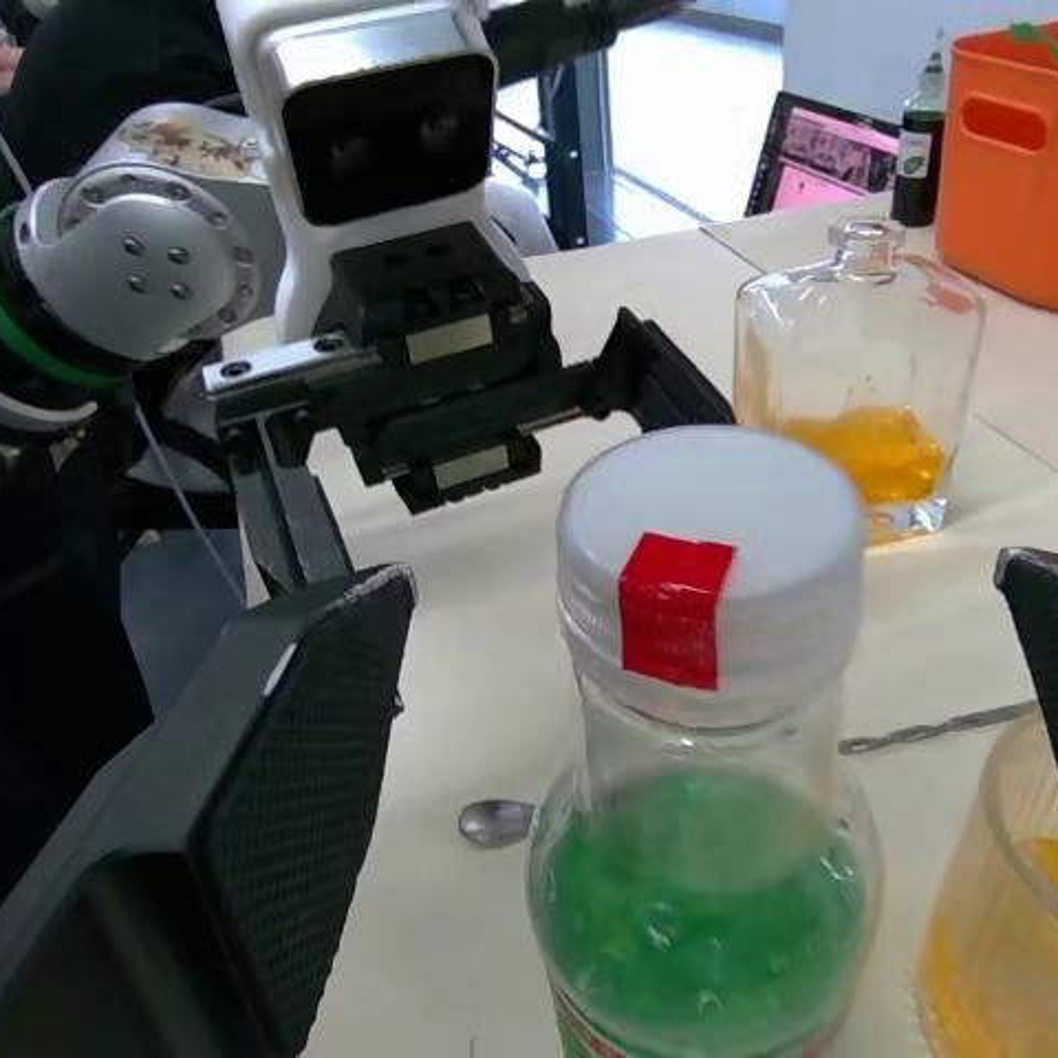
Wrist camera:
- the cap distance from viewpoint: 9 cm
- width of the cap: 3 cm
